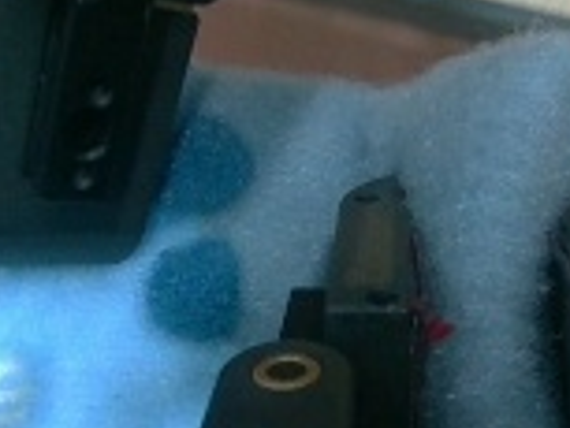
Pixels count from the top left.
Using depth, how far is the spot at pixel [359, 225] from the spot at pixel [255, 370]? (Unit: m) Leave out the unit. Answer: 0.024
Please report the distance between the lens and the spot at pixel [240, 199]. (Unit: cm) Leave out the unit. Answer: 9.8
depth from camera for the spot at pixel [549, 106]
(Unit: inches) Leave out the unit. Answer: 3.5
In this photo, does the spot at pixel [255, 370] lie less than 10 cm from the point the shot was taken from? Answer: yes
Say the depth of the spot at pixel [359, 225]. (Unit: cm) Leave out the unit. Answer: 8.7
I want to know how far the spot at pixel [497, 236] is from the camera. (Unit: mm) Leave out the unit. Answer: 83
